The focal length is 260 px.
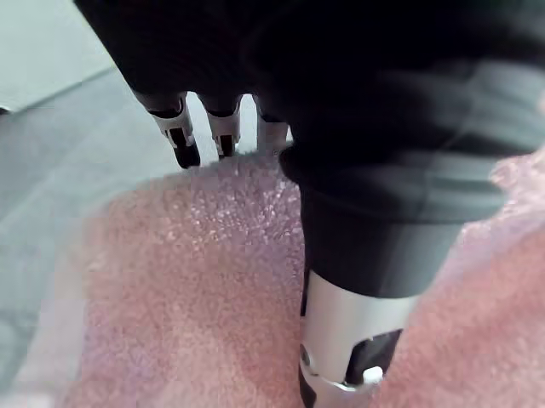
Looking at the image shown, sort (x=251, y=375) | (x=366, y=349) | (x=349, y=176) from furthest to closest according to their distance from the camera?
(x=251, y=375) → (x=366, y=349) → (x=349, y=176)

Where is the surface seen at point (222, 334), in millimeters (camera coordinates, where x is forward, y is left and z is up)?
(115, 25, -54)

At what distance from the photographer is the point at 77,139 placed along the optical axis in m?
0.175

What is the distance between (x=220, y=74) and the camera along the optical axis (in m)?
0.076

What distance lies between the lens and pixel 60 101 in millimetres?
181

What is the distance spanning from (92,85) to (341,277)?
0.722ft

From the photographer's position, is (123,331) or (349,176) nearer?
(349,176)

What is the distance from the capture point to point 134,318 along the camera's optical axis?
12.5 centimetres

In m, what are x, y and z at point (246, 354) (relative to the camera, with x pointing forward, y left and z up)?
(0.112, 0.014, -0.062)

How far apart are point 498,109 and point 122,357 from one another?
0.161 meters

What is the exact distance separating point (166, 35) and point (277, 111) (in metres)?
0.034

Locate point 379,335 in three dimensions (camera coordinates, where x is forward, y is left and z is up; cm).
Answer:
(7.2, -2.8, -3.4)

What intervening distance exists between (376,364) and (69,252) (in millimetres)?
162

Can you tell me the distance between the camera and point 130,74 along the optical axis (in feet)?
0.280

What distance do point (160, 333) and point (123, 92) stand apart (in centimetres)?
16.5

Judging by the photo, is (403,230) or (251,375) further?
(251,375)

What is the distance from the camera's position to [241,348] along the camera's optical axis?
0.113 meters

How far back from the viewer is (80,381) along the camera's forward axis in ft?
0.391

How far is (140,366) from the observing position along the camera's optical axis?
116 millimetres

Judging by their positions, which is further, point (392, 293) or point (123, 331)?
point (123, 331)

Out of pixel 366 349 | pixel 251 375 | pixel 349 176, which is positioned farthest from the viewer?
pixel 251 375

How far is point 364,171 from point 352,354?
5.5cm

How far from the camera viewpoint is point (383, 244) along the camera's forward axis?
0.058 metres
